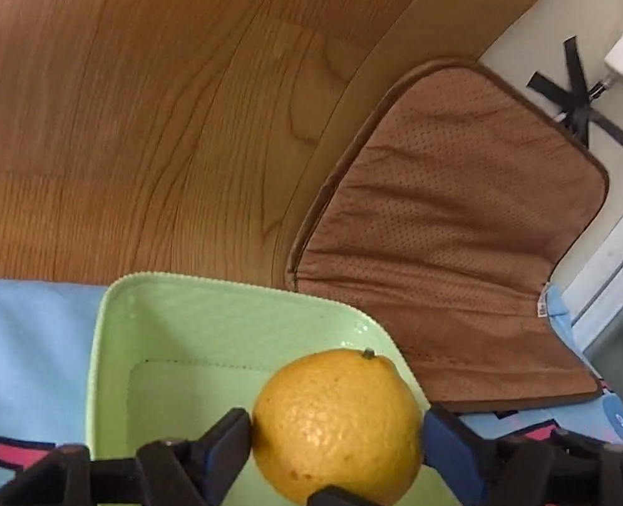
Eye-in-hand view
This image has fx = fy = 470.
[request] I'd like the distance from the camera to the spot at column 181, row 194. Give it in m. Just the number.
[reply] 0.333
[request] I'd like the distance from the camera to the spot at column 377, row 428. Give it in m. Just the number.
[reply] 0.124
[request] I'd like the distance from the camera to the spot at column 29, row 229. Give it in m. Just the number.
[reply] 0.285
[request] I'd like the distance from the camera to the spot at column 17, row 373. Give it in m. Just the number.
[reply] 0.205
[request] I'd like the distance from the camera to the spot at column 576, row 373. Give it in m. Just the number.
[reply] 0.441
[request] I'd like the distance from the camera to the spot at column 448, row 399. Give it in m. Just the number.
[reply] 0.317
